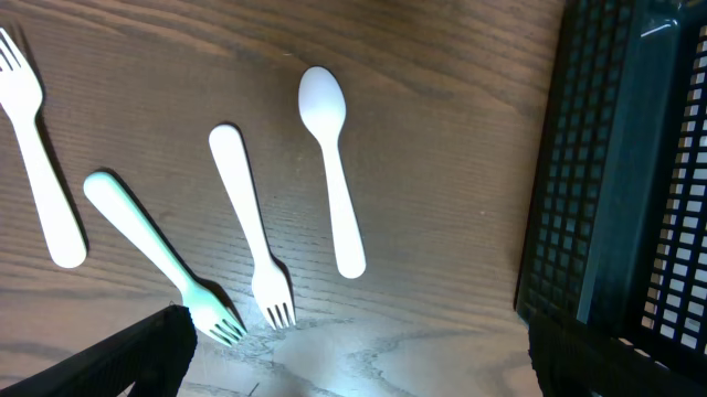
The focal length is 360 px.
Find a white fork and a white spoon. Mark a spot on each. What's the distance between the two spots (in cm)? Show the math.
White fork: at (249, 221), depth: about 26.9 cm
White spoon: at (330, 165), depth: about 27.2 cm
Offset in the image plane: about 7.4 cm
Depth offset = 27.2 - 26.9 = 0.3 cm
Distance = sqrt(offset in the image plane^2 + depth offset^2) = sqrt(7.4^2 + 0.3^2) = 7.4 cm
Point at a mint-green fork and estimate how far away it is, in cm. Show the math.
Location: (155, 254)
Edges: (88, 177), (235, 343)
Apparent span = sqrt((235 - 88)^2 + (343 - 177)^2) = 222 px
Physical span: about 16.0 cm
Distance = focal length * physical span / apparent span = 360 * 16.0 / 222 = 25.9 cm
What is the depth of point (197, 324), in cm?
26.5
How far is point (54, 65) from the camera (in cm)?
24.4
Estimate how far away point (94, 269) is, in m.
0.261
